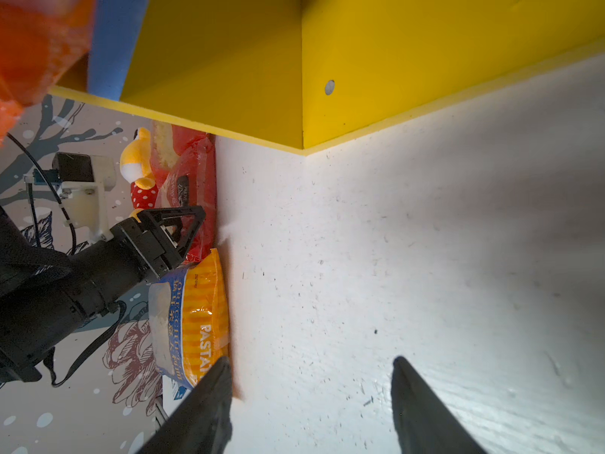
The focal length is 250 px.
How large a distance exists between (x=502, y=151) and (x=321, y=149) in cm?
12.0

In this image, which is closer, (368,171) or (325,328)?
(368,171)

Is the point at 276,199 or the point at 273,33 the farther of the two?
the point at 276,199

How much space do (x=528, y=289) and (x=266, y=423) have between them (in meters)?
0.268

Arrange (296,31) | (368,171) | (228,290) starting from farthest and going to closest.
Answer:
(228,290) > (296,31) > (368,171)

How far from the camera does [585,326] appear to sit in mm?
94

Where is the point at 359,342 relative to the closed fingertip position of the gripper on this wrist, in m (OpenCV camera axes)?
(0.037, 0.027, 0.083)

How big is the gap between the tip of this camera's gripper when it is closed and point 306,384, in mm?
148

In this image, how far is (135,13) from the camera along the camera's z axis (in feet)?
0.257

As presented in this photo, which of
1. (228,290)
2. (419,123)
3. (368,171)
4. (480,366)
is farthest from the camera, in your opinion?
(228,290)

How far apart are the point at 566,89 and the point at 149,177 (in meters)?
0.628

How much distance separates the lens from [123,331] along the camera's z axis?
0.638 meters

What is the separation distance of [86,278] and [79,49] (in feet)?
0.736

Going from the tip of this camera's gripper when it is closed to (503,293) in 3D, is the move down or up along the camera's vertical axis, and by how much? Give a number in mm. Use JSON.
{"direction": "up", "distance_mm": 20}

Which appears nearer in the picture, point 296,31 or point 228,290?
point 296,31

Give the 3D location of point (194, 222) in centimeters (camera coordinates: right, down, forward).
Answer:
(-13.3, -0.5, 32.2)

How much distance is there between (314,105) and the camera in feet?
0.641

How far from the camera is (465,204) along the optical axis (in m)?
0.127

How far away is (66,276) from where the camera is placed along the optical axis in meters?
0.239

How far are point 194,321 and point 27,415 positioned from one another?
0.519 metres

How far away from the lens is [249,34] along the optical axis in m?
0.175

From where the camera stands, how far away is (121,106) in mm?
134

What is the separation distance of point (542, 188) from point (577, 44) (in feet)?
0.163

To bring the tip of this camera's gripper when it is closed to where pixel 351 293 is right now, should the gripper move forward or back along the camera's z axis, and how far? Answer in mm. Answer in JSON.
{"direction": "forward", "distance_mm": 88}

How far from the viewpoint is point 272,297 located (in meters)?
0.263

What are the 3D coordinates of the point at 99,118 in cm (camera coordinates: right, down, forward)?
(-50.3, -25.2, 65.0)

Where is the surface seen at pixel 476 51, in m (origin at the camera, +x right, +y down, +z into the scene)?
(0.080, -0.075, 0.113)
